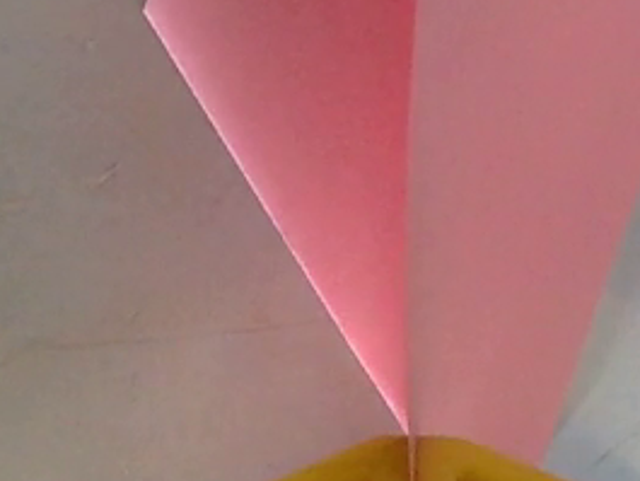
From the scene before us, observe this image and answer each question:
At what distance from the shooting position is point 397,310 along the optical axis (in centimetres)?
13.5

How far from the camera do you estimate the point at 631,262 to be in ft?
0.579

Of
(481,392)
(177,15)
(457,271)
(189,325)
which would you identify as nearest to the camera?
(177,15)

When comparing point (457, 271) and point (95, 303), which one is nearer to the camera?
point (95, 303)

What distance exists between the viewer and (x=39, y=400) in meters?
0.102

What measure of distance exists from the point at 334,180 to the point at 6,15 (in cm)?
4.5

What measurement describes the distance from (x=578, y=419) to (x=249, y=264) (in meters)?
0.108

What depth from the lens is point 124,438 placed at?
113mm

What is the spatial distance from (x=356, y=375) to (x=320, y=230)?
29 mm

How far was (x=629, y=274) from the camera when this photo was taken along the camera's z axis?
0.178m

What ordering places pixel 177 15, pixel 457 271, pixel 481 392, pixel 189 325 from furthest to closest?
pixel 481 392
pixel 457 271
pixel 189 325
pixel 177 15

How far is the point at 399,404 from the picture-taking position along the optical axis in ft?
0.482

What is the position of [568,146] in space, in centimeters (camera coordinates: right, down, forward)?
(3.8, -1.4, 14.4)

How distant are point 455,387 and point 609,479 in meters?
0.087

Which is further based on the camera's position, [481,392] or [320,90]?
[481,392]

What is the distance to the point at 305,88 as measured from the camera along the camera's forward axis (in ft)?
0.336

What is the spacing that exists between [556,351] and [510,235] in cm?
3.8

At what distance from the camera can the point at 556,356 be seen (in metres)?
0.175

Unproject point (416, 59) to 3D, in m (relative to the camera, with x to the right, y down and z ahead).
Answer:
(0.012, -0.022, 0.112)

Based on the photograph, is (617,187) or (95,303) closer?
(95,303)

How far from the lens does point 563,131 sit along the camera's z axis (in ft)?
0.461

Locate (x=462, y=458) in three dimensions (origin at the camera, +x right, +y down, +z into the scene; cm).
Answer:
(1.3, 1.9, 8.6)

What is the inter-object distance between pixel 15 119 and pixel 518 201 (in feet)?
0.264
